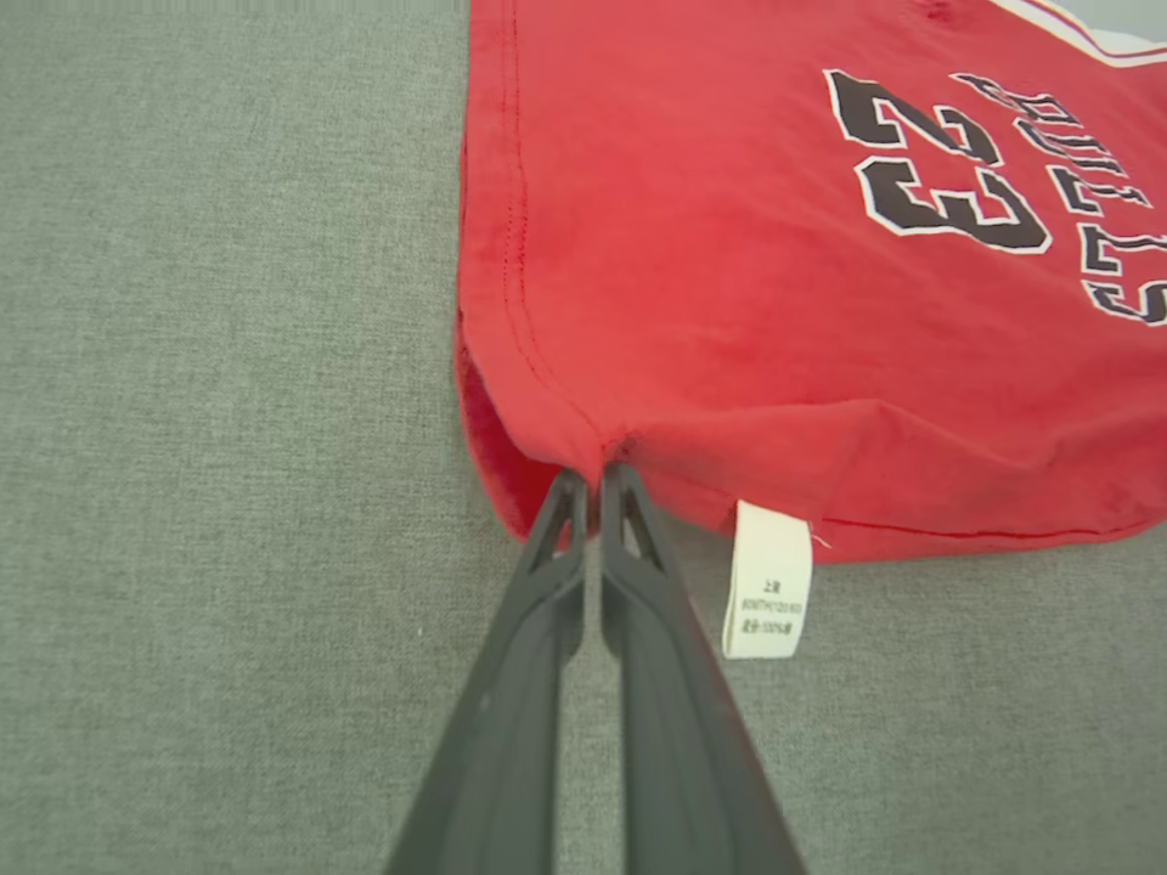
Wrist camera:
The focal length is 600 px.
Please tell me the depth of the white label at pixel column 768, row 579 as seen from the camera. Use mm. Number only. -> 126
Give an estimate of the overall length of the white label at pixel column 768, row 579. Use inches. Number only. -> 1.2
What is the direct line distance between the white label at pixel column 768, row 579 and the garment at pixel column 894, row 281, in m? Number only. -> 0.125
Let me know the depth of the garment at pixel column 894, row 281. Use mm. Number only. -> 196
